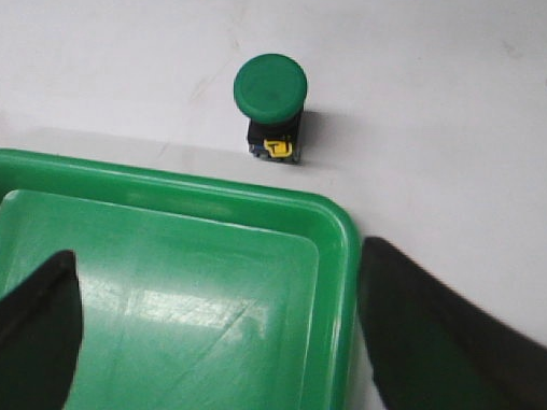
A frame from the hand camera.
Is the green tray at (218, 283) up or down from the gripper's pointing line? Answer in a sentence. In the gripper frame, pointing straight at the green tray at (218, 283) requires the gripper to move down.
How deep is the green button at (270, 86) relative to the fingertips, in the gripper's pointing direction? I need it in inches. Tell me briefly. About 6.5 inches.
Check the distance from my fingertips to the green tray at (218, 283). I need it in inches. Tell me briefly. Roughly 8.1 inches.
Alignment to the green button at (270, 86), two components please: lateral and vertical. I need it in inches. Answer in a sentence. You'd go 1.0 inches to the right and 0.0 inches up.
